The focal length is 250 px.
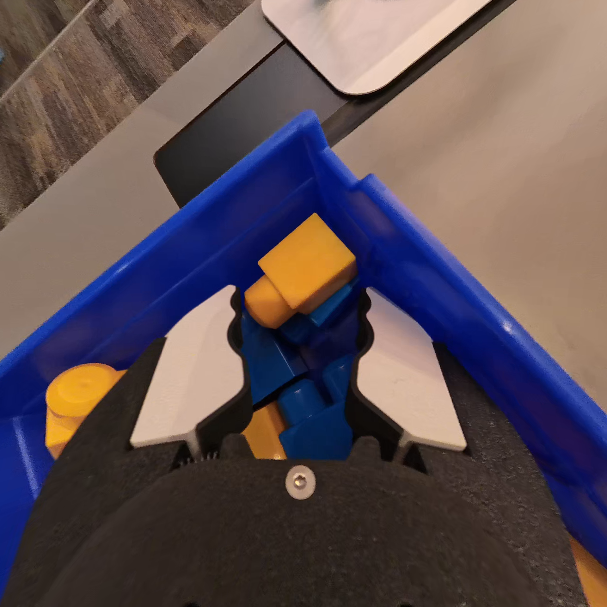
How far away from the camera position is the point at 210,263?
0.121 meters

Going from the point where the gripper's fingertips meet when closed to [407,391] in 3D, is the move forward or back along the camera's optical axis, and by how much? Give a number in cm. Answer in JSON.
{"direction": "back", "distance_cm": 7.2}

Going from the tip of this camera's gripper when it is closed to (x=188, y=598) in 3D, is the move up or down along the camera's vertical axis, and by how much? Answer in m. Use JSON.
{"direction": "down", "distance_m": 0.050}

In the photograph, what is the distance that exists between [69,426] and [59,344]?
39 millimetres

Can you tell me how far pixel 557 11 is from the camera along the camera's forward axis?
0.172m

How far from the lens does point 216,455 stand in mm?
69

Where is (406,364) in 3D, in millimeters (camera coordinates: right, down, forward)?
(33, 19, 82)

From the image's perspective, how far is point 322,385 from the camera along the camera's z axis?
0.172 m

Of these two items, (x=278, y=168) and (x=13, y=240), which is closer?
(x=278, y=168)

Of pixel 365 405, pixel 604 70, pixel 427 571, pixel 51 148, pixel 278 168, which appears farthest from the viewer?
pixel 51 148

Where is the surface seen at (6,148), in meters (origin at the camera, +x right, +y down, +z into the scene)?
(-1.831, -0.956, 1.570)

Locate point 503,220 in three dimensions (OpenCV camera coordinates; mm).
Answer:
(128, -53, 163)

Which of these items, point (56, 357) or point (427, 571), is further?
point (56, 357)

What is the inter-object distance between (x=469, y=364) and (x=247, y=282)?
114 millimetres

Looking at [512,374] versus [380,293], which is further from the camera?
[380,293]

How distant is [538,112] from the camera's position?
0.166m

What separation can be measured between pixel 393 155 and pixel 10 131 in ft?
8.316

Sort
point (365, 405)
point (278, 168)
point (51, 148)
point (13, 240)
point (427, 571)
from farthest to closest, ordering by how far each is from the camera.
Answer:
point (51, 148)
point (13, 240)
point (278, 168)
point (365, 405)
point (427, 571)

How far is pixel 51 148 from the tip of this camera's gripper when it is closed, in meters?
2.127

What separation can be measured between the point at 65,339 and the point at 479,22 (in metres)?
0.328

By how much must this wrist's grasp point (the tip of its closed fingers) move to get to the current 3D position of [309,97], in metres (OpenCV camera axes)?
(0.005, -0.164, 0.067)

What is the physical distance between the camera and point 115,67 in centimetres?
140.5

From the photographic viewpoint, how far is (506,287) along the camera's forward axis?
0.157 metres

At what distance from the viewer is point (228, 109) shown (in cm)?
23.1

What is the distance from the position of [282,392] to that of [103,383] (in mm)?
91

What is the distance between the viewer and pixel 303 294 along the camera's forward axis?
122 millimetres

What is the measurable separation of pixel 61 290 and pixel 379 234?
308 millimetres
